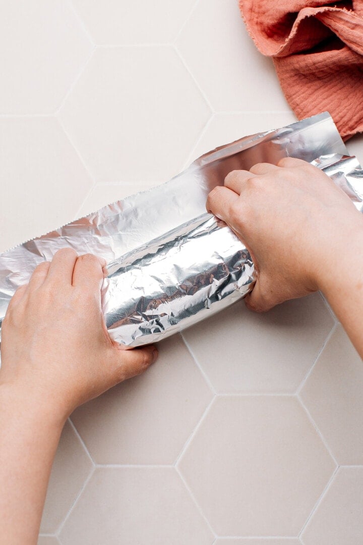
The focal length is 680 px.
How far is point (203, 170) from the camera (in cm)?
72.7
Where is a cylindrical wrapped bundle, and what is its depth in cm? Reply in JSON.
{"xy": [176, 281], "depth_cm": 64.9}
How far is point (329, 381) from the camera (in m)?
0.73
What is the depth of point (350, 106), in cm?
73.9
